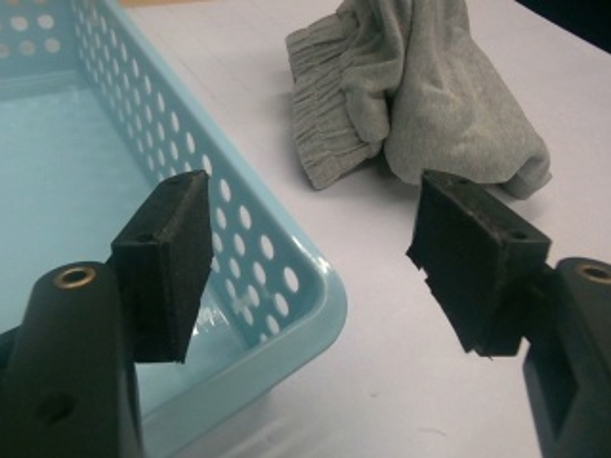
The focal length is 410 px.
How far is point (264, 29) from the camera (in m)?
0.399
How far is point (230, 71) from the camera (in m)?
0.339
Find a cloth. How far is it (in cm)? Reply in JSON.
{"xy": [432, 94], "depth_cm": 22.4}
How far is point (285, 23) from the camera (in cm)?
41.6
